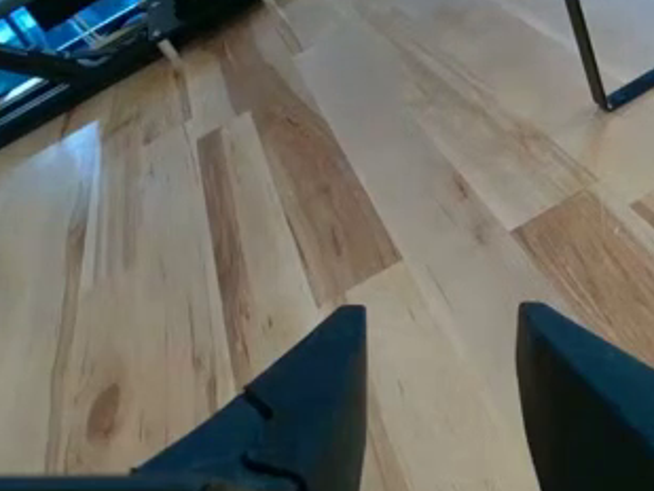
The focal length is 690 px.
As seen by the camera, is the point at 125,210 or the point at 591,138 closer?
the point at 591,138

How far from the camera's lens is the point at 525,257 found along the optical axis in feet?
0.89

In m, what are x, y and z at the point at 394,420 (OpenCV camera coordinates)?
(0.025, 0.062, 0.246)

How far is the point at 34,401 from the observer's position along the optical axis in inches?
14.09

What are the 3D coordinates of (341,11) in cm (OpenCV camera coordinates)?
(1.3, -19.2, 55.7)

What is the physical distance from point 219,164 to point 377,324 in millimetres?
212

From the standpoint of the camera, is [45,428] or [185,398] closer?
[185,398]

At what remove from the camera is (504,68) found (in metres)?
0.38

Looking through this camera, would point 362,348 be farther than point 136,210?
No

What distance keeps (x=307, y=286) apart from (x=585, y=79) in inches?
6.83

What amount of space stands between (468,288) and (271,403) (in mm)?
210

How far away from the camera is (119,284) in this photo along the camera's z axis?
1.321 feet

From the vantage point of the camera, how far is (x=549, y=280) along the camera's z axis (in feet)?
0.84

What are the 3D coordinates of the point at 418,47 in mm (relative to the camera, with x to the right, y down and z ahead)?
(61, -131, 447)

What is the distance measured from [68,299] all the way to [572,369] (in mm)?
383

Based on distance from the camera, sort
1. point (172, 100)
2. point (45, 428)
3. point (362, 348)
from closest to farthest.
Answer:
1. point (362, 348)
2. point (45, 428)
3. point (172, 100)

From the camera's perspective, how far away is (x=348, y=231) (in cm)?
33.8

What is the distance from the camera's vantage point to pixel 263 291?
1.103 feet

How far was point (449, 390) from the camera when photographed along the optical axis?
24.4 centimetres

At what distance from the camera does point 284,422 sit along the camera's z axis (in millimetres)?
68

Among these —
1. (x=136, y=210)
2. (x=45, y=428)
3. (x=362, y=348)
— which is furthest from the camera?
(x=136, y=210)

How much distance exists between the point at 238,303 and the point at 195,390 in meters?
0.05

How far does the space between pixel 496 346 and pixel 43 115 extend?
58.6cm
